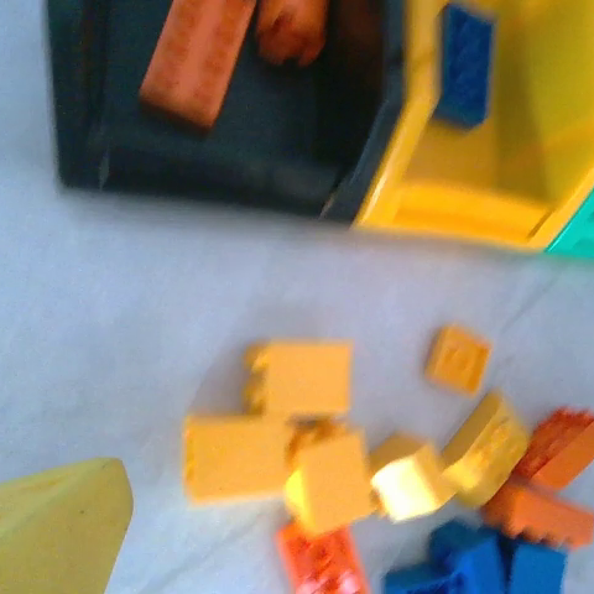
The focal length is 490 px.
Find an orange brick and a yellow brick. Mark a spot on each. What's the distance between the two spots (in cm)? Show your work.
Orange brick: at (566, 442), depth ≈ 28.1 cm
Yellow brick: at (486, 448), depth ≈ 26.3 cm
Offset across the image ≈ 5.1 cm
Depth offset = 28.1 - 26.3 = 1.8 cm
Straight-line distance = √(offset across the image² + depth offset²) = √(5.1² + 1.8²) = 5.4 cm
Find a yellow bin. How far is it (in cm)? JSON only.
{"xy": [503, 182], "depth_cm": 30.1}
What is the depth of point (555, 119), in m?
0.27
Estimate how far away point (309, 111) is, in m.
0.25
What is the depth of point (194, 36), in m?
0.21
